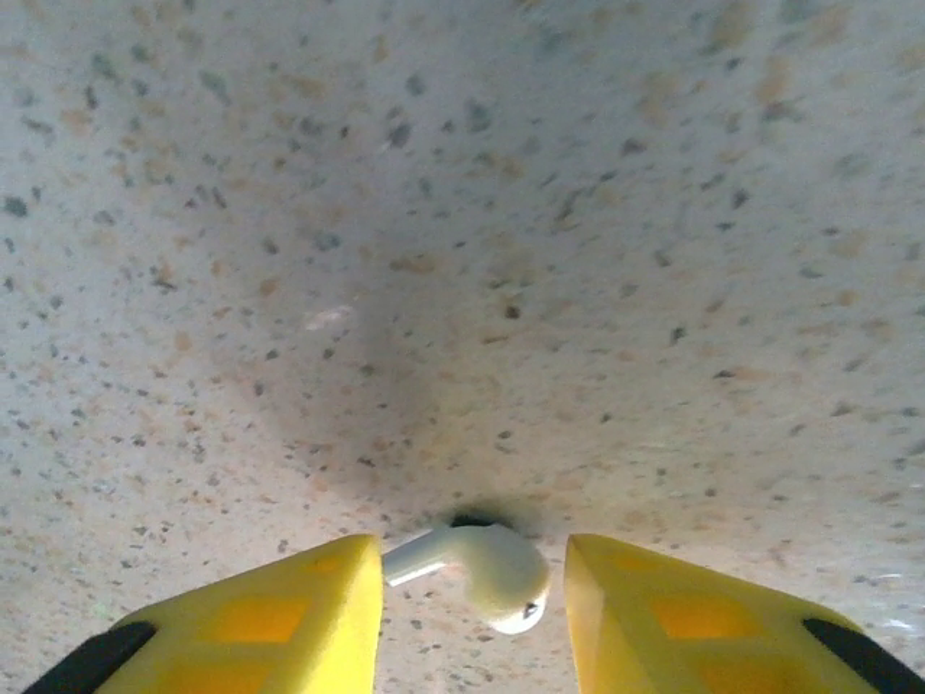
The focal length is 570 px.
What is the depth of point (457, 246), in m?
0.074
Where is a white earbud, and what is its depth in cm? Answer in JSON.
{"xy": [509, 571], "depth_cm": 9.4}
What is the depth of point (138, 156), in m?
0.076
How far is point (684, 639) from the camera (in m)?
0.060
